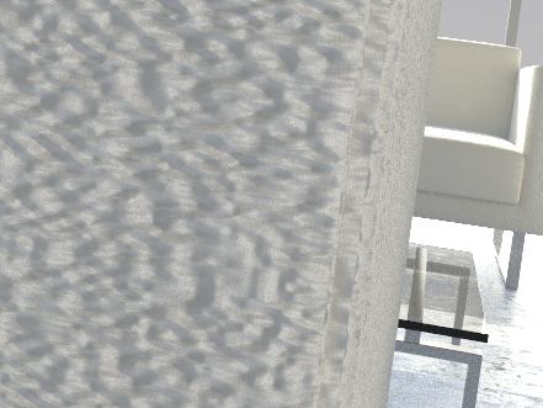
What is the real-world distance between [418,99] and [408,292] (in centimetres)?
134

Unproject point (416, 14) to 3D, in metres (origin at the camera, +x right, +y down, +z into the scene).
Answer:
(0.03, -0.04, 0.22)

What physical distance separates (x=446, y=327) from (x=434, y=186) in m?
1.46

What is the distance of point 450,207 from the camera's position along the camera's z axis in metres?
2.94

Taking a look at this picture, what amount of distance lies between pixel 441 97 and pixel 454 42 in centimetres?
18

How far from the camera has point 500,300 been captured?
2.78 metres

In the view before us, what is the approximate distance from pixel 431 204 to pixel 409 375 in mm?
1049

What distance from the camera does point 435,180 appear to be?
292 centimetres

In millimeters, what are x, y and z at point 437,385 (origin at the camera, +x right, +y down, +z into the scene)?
(280, 306, 1923)

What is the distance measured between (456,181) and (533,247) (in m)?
1.02

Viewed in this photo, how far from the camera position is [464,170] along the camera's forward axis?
2.91m

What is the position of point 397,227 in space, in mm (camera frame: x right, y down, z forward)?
(36, 6, 321)

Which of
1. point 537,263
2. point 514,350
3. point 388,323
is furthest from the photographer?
point 537,263

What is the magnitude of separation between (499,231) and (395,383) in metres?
1.89

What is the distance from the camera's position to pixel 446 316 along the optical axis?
156 cm

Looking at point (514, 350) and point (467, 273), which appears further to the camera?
point (514, 350)

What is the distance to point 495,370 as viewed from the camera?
2082 mm

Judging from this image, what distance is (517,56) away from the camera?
3.45 meters

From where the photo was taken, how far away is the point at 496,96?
3.47 meters

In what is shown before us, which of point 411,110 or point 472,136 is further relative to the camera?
point 472,136

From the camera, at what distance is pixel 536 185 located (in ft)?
9.52

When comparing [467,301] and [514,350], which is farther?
[514,350]

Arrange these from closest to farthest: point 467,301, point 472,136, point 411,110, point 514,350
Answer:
point 411,110, point 467,301, point 514,350, point 472,136
